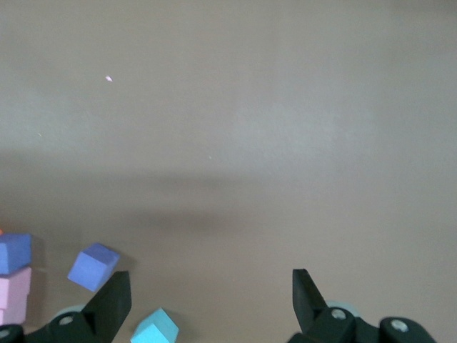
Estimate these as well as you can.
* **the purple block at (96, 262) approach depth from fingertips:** 34.4 cm
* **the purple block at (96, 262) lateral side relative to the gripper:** Left
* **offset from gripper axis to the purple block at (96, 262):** Left 24.0 cm / down 15.1 cm
